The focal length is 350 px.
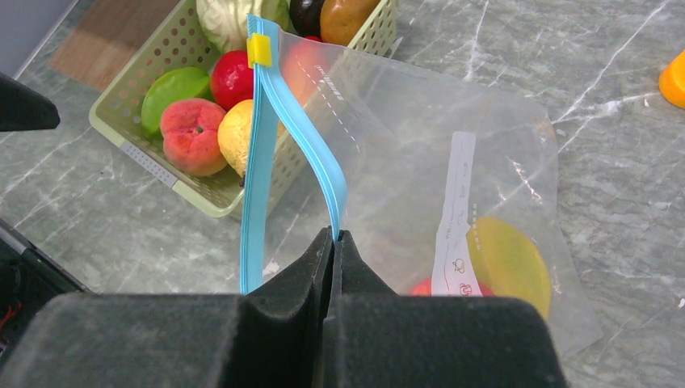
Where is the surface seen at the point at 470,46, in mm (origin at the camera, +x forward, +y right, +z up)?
(393, 137, 164)

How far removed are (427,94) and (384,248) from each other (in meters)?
0.18

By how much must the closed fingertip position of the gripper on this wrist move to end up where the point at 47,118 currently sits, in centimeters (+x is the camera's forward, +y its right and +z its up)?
(2.2, -14.3, 5.5)

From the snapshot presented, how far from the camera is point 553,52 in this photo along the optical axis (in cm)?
37.2

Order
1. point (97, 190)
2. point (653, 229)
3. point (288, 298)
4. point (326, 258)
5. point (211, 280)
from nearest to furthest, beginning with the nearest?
point (288, 298)
point (326, 258)
point (653, 229)
point (211, 280)
point (97, 190)

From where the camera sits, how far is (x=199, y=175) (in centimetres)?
36.3

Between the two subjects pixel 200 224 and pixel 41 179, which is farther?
pixel 41 179

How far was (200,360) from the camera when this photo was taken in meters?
0.03

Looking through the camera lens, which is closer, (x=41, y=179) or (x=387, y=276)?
(x=387, y=276)

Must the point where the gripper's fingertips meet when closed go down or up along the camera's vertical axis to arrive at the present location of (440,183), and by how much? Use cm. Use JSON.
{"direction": "up", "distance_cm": 2.8}

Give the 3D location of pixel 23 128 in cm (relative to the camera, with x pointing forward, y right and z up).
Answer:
(16.9, -15.8, 3.1)

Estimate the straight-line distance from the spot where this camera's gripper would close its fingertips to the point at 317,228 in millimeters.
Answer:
220

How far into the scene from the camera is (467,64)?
0.39 metres

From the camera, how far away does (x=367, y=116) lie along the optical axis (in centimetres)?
39.2

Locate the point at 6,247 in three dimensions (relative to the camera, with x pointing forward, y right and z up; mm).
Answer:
(429, -422, -68)

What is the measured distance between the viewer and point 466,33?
1.306 feet

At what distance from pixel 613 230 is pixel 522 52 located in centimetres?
20.5

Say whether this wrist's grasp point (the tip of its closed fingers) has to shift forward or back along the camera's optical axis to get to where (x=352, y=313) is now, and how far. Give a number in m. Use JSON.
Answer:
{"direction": "back", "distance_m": 0.117}

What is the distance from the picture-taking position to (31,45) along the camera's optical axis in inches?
22.03

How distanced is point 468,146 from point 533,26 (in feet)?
0.53

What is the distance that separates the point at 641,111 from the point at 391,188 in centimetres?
25.5

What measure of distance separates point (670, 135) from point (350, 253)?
0.38 m

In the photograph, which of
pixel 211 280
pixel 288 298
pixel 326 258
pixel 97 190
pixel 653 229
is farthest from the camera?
pixel 97 190

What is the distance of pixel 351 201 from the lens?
0.37 meters

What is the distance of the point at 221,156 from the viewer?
0.36 m

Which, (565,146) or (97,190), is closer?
(565,146)

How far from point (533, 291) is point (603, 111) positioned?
0.19 meters
